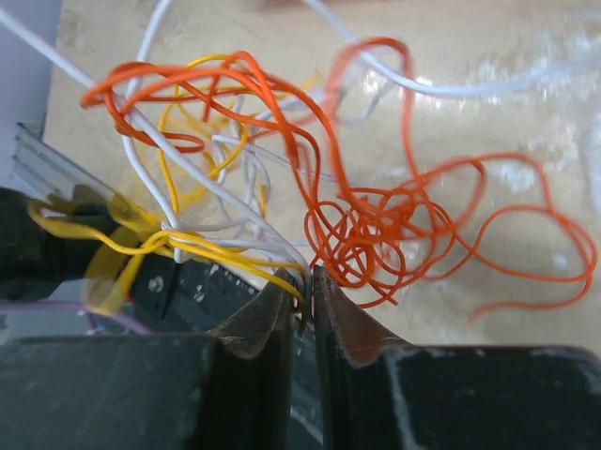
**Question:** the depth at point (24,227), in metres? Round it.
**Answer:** About 0.28 m.

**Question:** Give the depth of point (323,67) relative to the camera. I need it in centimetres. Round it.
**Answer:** About 25 cm.

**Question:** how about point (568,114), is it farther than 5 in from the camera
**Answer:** Yes.

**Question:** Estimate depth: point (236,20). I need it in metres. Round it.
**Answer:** About 0.29 m.

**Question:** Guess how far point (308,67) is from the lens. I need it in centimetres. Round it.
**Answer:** About 26 cm.

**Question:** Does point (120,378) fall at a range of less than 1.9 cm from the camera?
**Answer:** No.

